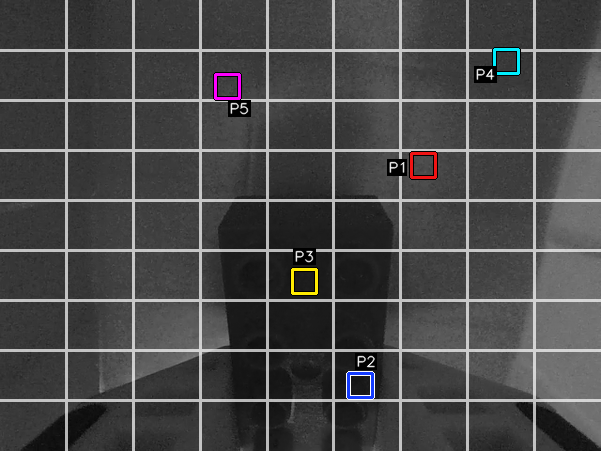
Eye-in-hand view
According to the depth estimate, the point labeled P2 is seven centimetres from the camera.
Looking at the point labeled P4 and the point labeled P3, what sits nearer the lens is the point labeled P3.
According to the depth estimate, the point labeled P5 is nine centimetres from the camera.
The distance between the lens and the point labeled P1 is ten centimetres.
